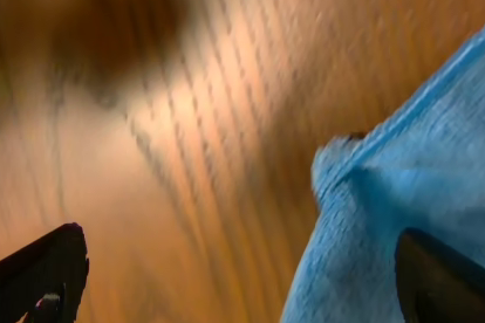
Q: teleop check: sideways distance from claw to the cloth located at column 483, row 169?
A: 2.7 in to the right
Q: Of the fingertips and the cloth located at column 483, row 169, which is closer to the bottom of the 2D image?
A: the fingertips
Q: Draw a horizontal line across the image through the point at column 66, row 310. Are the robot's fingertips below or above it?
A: above
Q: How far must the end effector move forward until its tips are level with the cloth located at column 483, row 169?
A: approx. 0.7 in
